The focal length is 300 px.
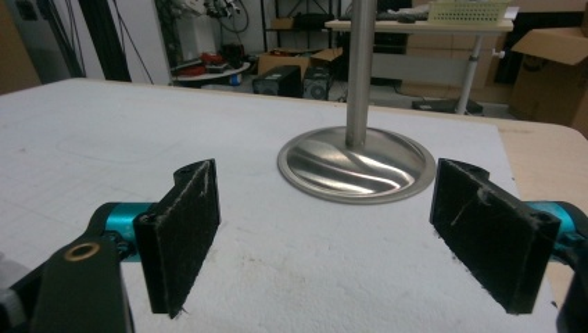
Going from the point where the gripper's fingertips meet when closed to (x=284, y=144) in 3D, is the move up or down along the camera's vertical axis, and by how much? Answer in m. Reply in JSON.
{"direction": "up", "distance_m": 0.029}

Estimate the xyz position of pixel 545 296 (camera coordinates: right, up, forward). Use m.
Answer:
(0.132, -0.068, 0.157)

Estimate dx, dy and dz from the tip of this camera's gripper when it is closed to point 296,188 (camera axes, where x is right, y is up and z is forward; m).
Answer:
(-0.007, -0.012, 0.141)

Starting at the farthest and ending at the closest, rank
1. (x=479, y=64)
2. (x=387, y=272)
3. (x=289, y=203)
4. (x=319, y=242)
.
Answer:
1. (x=479, y=64)
2. (x=289, y=203)
3. (x=319, y=242)
4. (x=387, y=272)

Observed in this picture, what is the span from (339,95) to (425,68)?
2.329 ft

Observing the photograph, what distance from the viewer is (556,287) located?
165 millimetres

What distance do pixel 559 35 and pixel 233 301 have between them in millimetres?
2158

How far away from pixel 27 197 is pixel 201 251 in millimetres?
265

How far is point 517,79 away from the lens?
198.3 cm

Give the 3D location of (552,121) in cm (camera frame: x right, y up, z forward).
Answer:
(147.8, 25.5, 170.9)

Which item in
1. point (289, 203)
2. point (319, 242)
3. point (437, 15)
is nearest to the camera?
point (319, 242)

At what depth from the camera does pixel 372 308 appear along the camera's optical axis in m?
0.156

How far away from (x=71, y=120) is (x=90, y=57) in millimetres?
1298

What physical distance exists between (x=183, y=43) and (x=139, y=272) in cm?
326.7

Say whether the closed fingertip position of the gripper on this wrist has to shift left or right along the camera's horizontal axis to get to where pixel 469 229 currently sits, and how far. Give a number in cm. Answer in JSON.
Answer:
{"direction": "right", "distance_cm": 3.9}

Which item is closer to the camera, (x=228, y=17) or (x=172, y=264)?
(x=172, y=264)

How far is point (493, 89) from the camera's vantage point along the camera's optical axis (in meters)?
2.225

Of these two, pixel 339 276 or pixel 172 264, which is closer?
pixel 172 264

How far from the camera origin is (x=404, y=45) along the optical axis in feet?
8.024

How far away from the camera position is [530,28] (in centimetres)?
203.1

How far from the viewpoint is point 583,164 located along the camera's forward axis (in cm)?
30.1

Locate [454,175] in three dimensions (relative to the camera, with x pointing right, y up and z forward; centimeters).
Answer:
(4.8, -0.3, 9.0)

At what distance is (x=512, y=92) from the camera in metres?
2.188

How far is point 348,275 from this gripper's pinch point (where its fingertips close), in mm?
87

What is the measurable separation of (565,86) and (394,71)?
88.3cm

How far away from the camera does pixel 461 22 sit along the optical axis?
1.250m

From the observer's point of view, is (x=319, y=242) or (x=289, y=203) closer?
(x=319, y=242)
